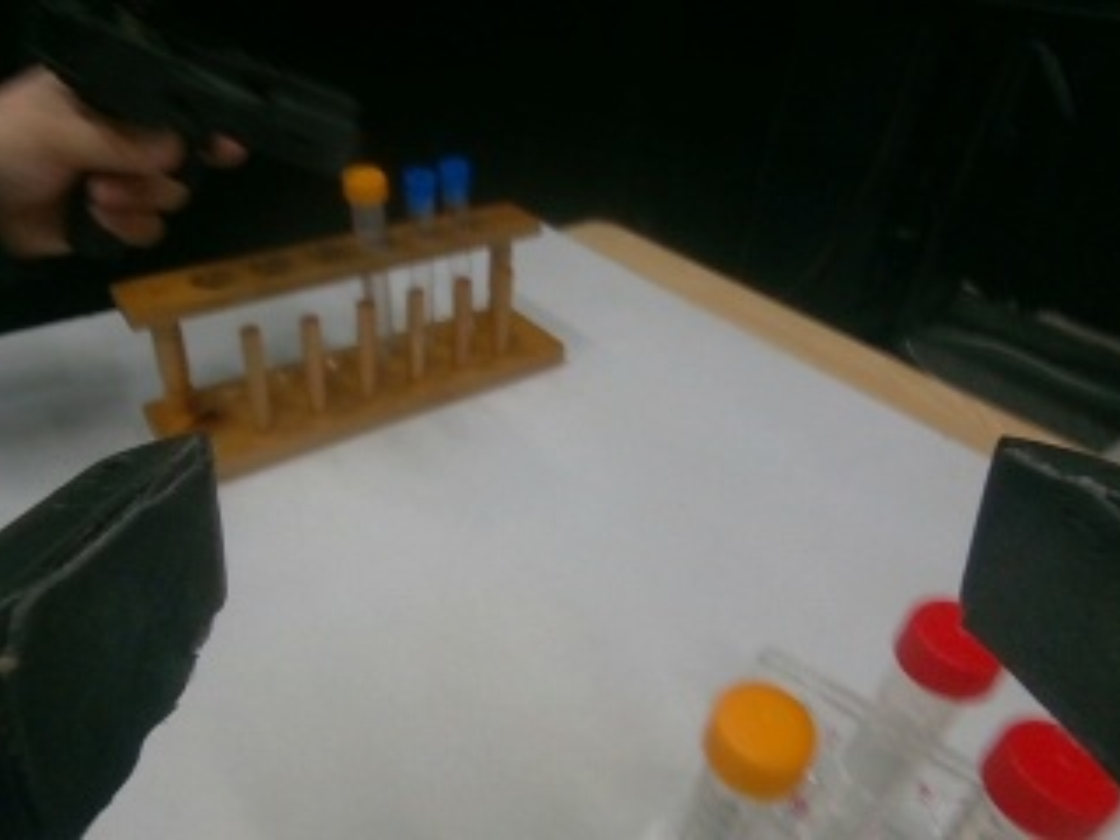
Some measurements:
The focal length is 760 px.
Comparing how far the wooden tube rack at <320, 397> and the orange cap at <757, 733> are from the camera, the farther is the wooden tube rack.
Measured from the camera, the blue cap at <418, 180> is 41 cm away.
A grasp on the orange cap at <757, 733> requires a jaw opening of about 2 cm.
